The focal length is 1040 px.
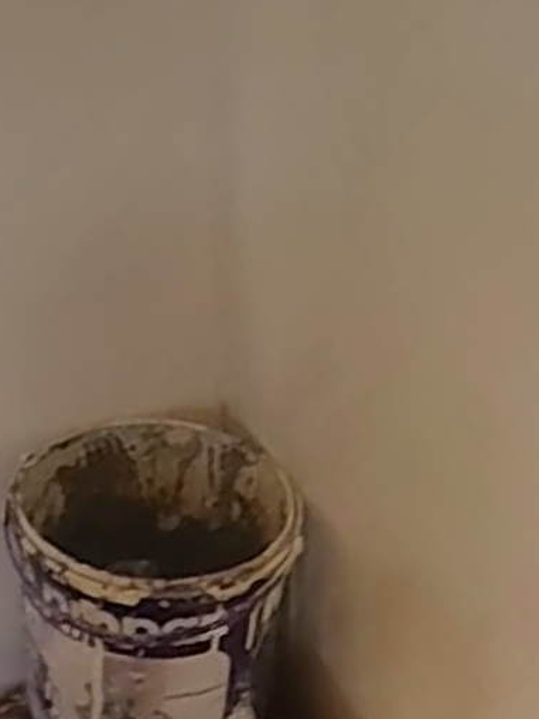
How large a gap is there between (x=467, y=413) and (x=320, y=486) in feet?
0.329

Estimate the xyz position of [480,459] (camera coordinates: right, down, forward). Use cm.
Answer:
(13.2, 6.3, 65.0)

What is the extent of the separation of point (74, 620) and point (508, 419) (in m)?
0.290

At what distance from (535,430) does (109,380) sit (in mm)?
268

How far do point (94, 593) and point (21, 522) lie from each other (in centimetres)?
7.2

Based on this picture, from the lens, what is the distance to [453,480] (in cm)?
65.5

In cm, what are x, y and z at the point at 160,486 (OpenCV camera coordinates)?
(-7.8, 9.1, 73.6)

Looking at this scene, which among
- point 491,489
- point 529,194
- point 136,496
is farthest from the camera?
point 136,496

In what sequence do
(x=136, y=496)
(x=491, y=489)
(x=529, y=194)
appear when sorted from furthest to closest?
(x=136, y=496)
(x=491, y=489)
(x=529, y=194)

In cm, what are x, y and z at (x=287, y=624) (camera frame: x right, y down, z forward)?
(1.3, 18.2, 69.5)

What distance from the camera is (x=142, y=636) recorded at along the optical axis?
577 mm

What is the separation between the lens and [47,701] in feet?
2.097

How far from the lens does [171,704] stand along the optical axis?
61.7 cm

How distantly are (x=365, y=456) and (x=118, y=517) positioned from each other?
0.663ft

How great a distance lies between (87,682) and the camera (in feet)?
2.013

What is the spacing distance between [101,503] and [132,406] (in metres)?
0.090

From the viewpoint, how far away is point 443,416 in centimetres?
63.3

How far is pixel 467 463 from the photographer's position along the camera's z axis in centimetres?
65.1

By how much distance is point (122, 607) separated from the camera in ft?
1.880

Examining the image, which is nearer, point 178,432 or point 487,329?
point 487,329

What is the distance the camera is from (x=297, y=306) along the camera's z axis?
2.216 feet

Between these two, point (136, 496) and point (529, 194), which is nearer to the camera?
point (529, 194)
